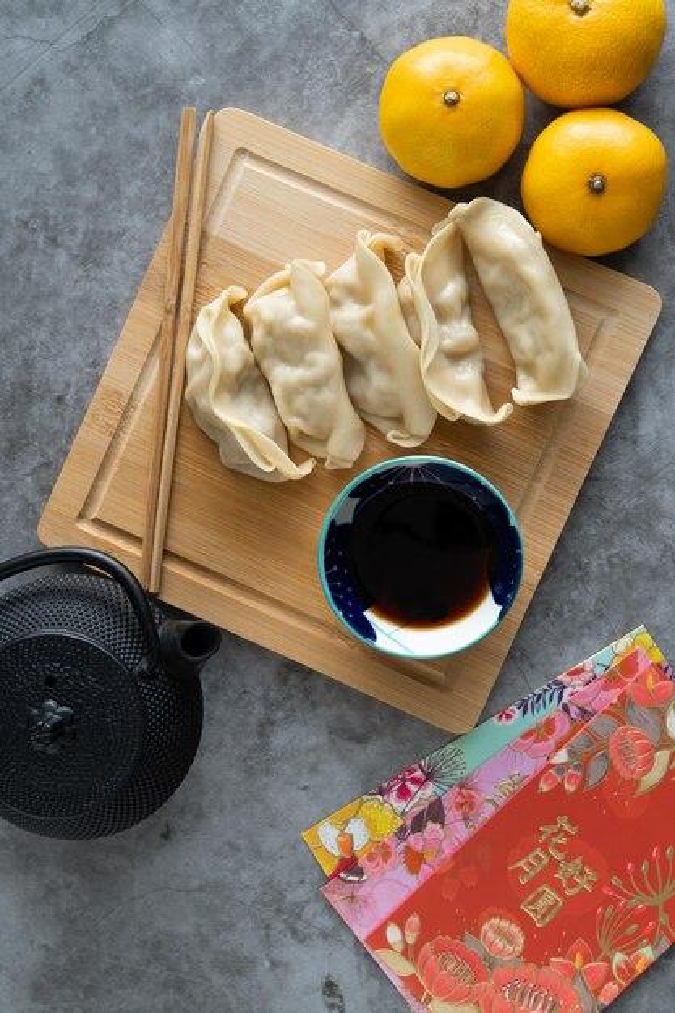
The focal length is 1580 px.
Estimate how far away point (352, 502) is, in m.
0.717
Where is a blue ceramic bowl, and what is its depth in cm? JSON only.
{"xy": [410, 633], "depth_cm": 72.2}
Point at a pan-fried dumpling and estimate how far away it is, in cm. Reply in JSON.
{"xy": [379, 345], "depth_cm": 72.4}
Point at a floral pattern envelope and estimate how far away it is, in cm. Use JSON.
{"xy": [458, 759], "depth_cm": 76.0}
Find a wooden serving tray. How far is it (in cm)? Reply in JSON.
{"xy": [282, 521], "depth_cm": 74.4}
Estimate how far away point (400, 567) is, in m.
0.725
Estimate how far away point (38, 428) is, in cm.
76.5
